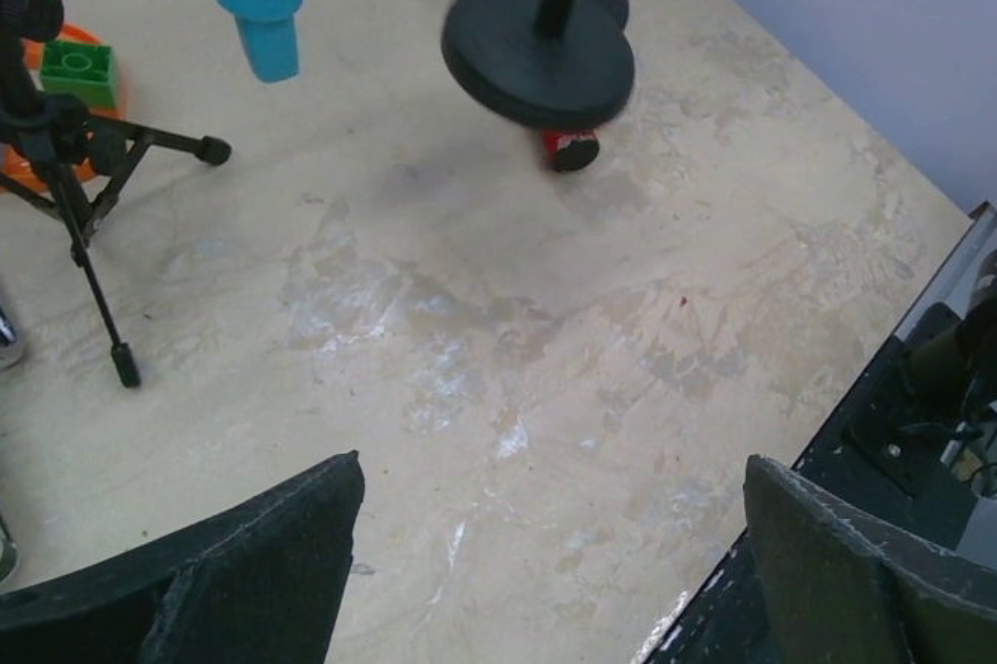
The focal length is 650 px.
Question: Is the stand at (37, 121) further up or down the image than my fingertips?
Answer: The stand at (37, 121) is further up in the image.

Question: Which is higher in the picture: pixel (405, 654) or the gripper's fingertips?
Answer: In the picture, the gripper's fingertips appear higher than pixel (405, 654).

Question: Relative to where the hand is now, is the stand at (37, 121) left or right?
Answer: left

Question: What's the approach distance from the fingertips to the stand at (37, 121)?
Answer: 18.2 cm ahead.

